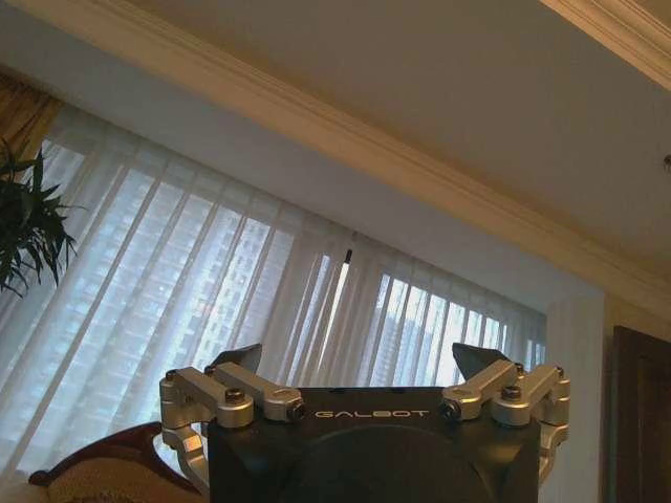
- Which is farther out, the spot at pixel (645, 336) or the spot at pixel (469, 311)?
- The spot at pixel (469, 311).
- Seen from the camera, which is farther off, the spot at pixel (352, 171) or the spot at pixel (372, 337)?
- The spot at pixel (372, 337).
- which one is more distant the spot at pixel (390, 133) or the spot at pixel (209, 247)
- The spot at pixel (209, 247).
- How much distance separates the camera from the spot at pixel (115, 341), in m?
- 2.24 m.
